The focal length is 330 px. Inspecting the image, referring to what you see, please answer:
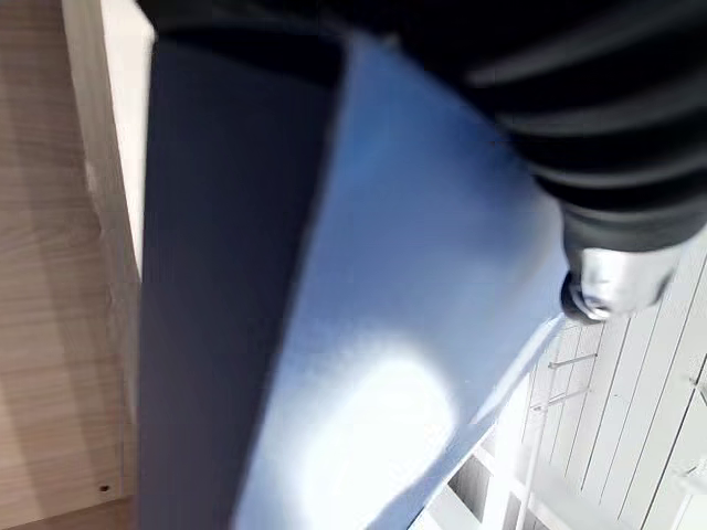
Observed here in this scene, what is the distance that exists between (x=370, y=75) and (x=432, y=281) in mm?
30

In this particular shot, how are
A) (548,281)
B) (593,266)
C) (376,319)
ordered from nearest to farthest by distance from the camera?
1. (376,319)
2. (593,266)
3. (548,281)

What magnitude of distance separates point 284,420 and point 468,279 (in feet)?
0.163

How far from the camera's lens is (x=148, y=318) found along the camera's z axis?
6.8 centimetres

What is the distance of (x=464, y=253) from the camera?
2.54 inches

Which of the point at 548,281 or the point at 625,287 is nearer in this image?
the point at 625,287

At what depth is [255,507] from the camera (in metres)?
0.071

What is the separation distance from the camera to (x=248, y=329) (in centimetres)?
6.2

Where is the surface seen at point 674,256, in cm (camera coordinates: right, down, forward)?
(6.1, -0.3, 6.5)

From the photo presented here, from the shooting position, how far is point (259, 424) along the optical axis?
0.068 metres

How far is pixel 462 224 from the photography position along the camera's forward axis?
0.058m

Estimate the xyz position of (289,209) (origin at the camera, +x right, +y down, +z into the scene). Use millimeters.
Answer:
(-8, -7, 37)

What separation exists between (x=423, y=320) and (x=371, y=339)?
19 mm

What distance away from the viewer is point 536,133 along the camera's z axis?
45mm

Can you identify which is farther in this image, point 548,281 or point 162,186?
point 548,281

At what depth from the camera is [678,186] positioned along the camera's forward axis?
0.045 metres

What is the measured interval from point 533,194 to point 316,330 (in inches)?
2.05

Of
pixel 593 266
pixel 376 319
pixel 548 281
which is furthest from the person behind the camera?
pixel 548 281

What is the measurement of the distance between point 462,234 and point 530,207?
0.072 ft

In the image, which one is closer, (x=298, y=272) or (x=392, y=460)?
(x=298, y=272)

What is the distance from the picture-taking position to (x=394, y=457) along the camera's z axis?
87mm

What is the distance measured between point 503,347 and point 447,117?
78 mm

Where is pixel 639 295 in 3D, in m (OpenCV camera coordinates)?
(0.064, 0.005, 0.077)
